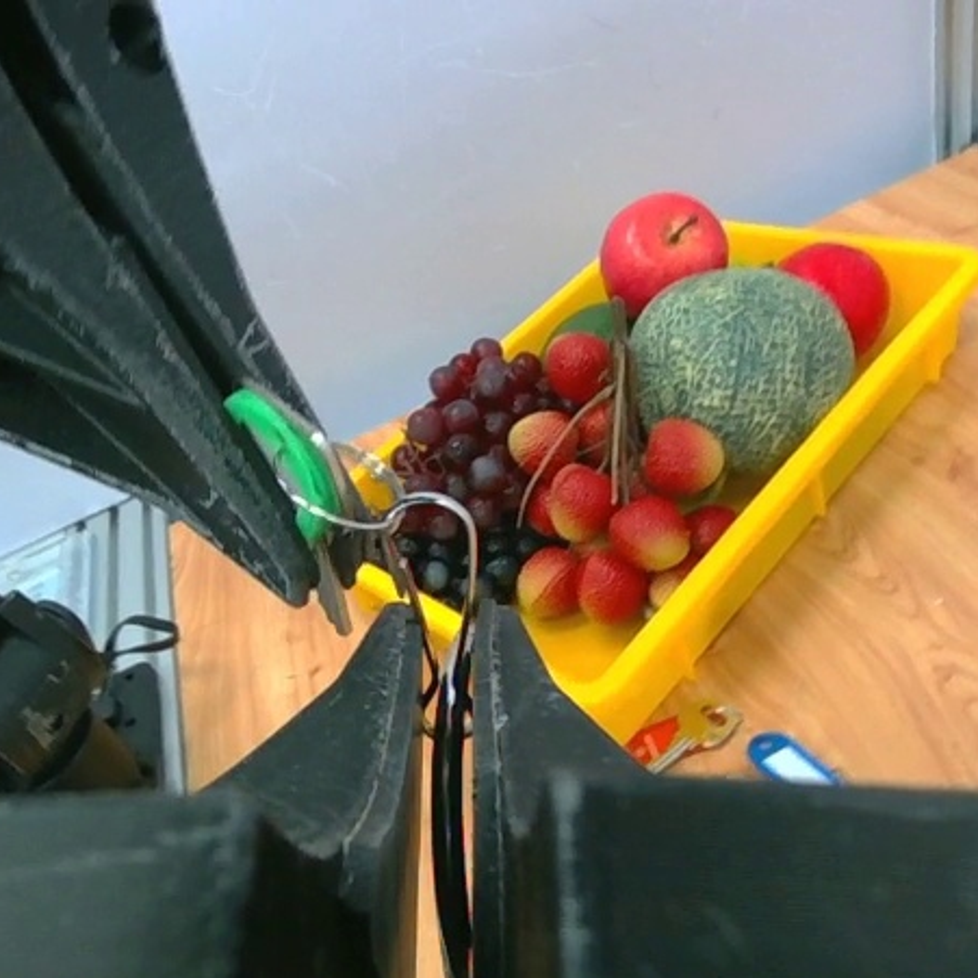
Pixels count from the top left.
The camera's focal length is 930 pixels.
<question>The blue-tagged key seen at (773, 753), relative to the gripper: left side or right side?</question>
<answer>Should be right.</answer>
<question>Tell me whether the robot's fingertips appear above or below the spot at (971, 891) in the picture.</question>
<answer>The robot's fingertips appear above the spot at (971, 891) in the picture.</answer>
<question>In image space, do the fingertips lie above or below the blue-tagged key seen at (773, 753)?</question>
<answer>In the picture, the fingertips are above the blue-tagged key seen at (773, 753).</answer>
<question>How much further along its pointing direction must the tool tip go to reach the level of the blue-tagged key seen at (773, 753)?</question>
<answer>About 10.2 cm along the axis.</answer>
